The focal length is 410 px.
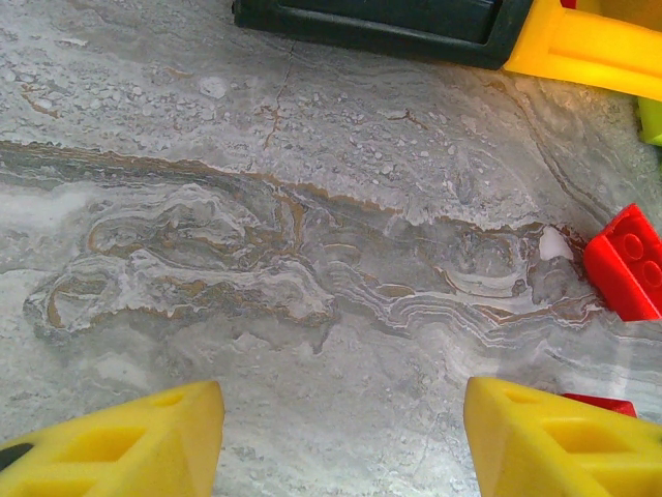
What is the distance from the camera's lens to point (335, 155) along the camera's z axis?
7.08 inches

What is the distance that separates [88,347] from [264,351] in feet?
0.19

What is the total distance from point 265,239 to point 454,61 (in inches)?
4.53

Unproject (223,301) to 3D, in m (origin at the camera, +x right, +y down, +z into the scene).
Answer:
(-0.042, 0.020, 0.151)

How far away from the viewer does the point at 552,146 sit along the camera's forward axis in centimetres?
22.3

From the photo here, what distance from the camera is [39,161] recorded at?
143 mm

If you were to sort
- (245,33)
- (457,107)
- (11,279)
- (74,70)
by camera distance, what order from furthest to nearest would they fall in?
(457,107) > (245,33) > (74,70) > (11,279)

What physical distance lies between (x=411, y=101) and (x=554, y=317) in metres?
0.13

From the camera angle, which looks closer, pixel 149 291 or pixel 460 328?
pixel 149 291

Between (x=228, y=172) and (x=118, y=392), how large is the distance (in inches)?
3.50

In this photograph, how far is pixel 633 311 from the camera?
0.618 ft

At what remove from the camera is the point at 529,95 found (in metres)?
0.23

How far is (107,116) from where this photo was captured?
0.504 ft

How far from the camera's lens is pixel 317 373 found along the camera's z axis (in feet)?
0.51

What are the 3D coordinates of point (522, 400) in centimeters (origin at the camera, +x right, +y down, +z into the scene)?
(3.6, 2.9, 7.7)

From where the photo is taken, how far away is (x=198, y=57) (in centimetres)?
17.1

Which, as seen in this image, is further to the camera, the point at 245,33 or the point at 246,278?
the point at 245,33
